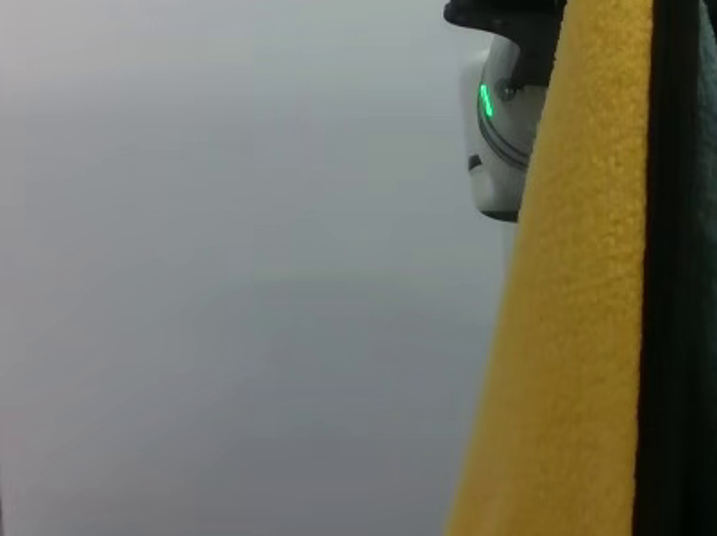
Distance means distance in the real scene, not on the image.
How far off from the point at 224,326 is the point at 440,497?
20.7cm

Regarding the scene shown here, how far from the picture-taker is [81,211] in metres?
0.808

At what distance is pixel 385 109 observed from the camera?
809 millimetres

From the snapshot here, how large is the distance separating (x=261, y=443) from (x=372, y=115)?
260mm

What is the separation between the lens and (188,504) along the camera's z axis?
2.705 feet

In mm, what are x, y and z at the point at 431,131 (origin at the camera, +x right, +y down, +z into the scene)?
(55, -103, 812)

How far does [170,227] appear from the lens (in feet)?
2.659

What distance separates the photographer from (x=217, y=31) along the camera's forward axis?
803 mm

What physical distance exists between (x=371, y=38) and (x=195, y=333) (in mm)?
257

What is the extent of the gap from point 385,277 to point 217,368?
0.143 meters

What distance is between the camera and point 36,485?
0.822 meters

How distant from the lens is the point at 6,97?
2.629ft

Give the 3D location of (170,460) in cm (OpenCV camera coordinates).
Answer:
(-14.0, 14.4, 82.2)

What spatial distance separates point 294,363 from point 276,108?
0.630ft

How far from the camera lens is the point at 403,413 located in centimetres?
82.2

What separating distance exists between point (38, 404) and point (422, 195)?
0.326 meters

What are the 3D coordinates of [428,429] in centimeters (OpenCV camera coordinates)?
(5.2, 12.2, 82.4)

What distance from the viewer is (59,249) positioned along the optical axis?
80.9 cm
